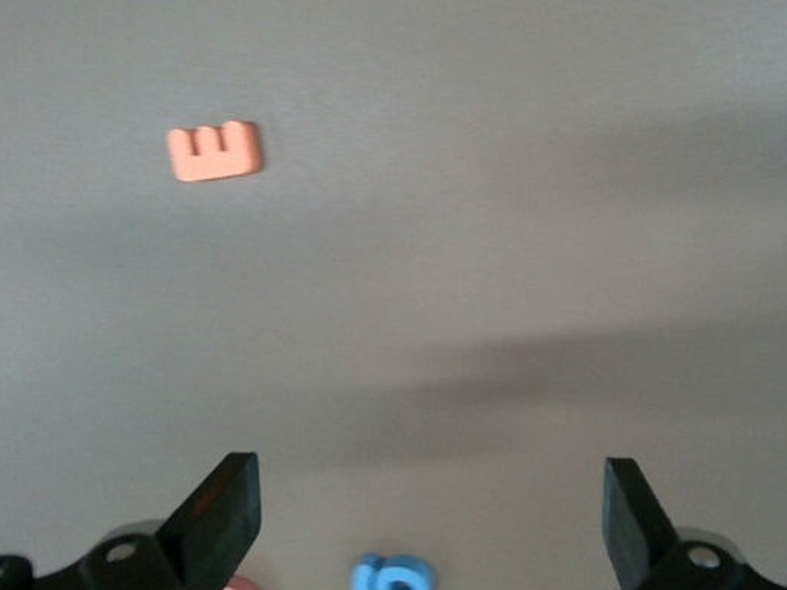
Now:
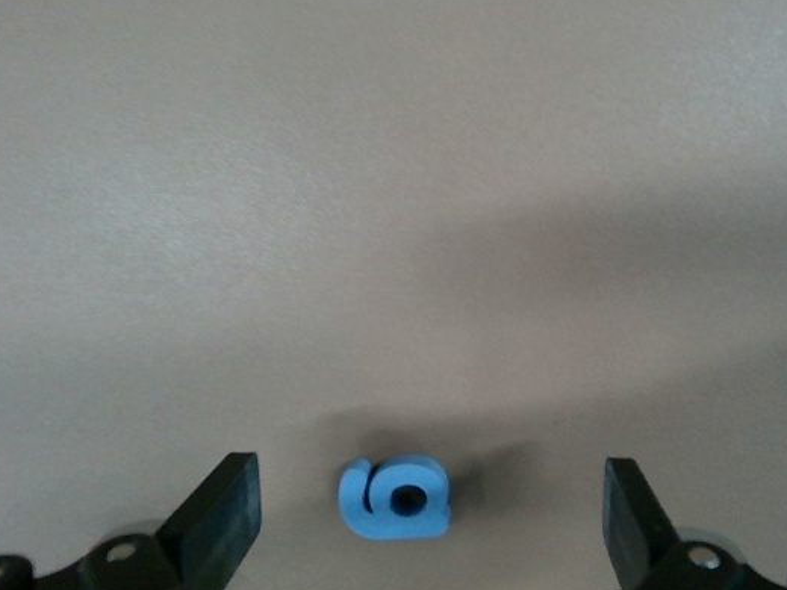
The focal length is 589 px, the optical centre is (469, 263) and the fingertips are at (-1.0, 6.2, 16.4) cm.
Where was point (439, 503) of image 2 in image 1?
out of view
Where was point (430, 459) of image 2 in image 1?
[420, 562]
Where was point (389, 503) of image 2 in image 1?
out of view
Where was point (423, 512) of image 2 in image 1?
out of view
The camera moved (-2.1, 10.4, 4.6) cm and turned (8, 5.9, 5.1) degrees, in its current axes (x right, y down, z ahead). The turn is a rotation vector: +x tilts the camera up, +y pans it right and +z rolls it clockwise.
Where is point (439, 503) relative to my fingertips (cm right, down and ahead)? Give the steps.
Match in image 1: out of view, so can't triangulate
Depth by eye ≈ 17.7 cm
Right of the camera = (x − centre x) × depth / focal length = (439 − 469) × 17.7 / 589 = -0.9 cm
Down from the camera = (y − centre y) × depth / focal length = (503 − 263) × 17.7 / 589 = 7.2 cm
Offset = (right, down, depth) − fingertips = (-0.9, 7.2, 17.7) − (-1.0, 6.2, 16.4) = (0.1, 1.0, 1.3) cm
Between the fingers? maybe
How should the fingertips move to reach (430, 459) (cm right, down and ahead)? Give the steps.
Match in image 1: (420, 562)
Lens distortion: small
With the camera's turn undone = (420, 562) rotated by (-8, -5.9, -5.1) degrees = (385, 685)
Disparity in y = 685 − 459 = 226 px
Pixels from centre = 685 − 263 = 422 px
Depth = (focal length × move down − pixels from centre × move ahead) / disparity = (589 × 10.4 − 422 × 4.6) / 226 = (6125.6 − 1941.2) / 226 = 4184.4 / 226 = 18.5 cm
Right of the camera = (x − centre x) × depth / focal length = (430 − 469) × 18.5 / 589 = -1.2 cm
Down from the camera = (y − centre y) × depth / focal length = (459 − 263) × 18.5 / 589 = 6.2 cm
Offset = (right, down, depth) − fingertips = (-1.2, 6.2, 18.5) − (-1.0, 6.2, 16.4) = (-0.2, 0.0, 2.1) cm
Between the fingers? no
